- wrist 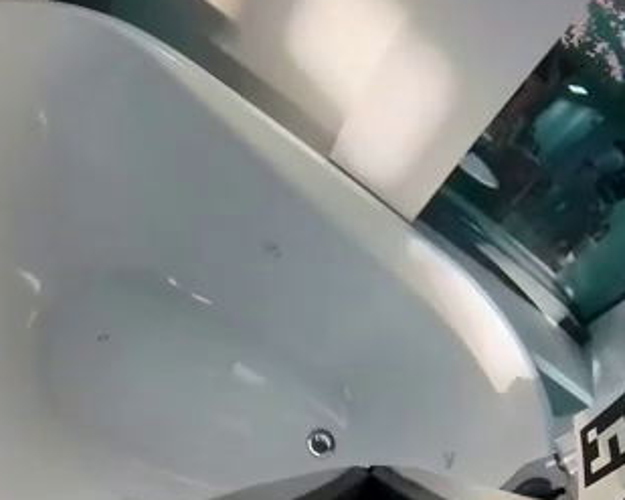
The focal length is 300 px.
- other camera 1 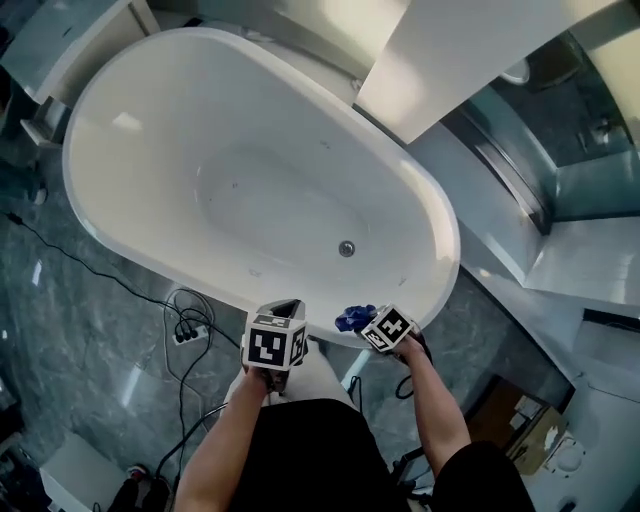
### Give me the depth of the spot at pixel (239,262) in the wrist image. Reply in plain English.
The camera is 69.2 cm from the spot at pixel (239,262) in the wrist image.

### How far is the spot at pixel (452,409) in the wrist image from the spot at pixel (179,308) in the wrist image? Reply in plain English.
roughly 67.4 cm

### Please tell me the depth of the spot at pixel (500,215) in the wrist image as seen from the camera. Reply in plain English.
The spot at pixel (500,215) in the wrist image sits about 83.3 cm away.

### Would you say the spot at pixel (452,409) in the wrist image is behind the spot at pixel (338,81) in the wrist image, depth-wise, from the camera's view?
nope

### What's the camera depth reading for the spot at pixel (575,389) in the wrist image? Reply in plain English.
It's about 58.8 cm away.

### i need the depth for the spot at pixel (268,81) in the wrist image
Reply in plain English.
Depth: 70.9 cm.

